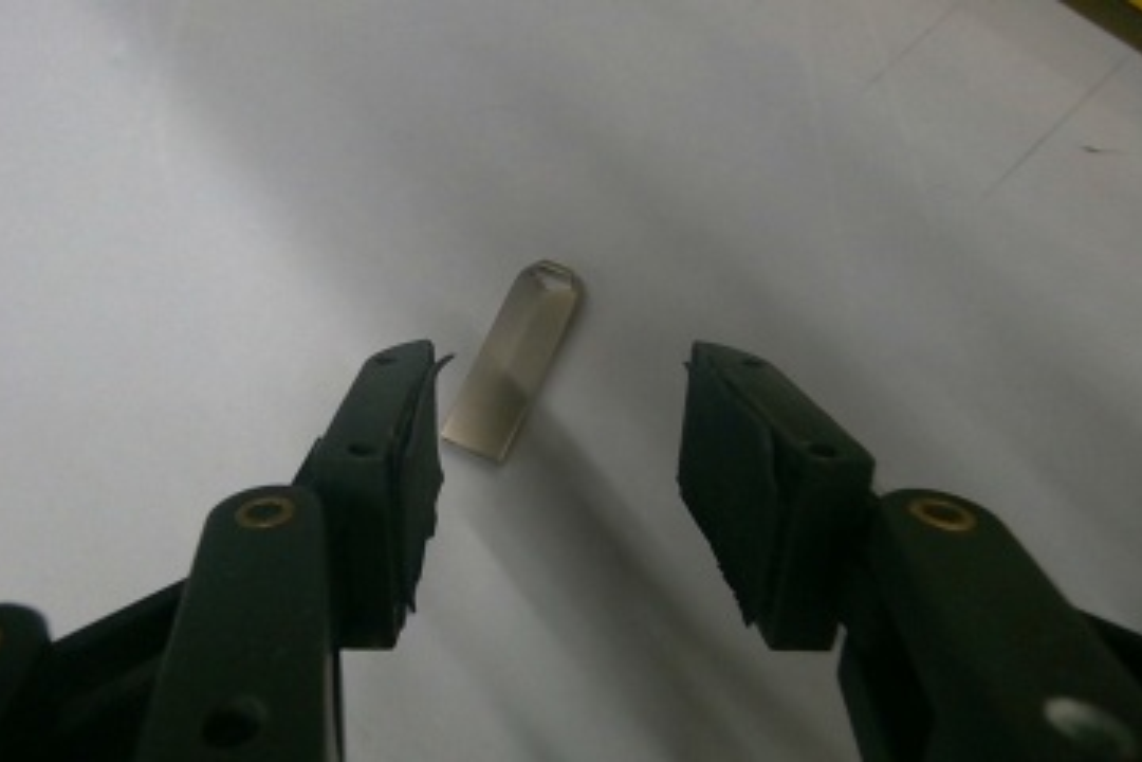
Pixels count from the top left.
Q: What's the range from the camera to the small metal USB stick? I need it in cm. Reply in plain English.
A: Maybe 13 centimeters.
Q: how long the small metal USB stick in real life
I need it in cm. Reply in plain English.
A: Best guess, 4 centimeters.
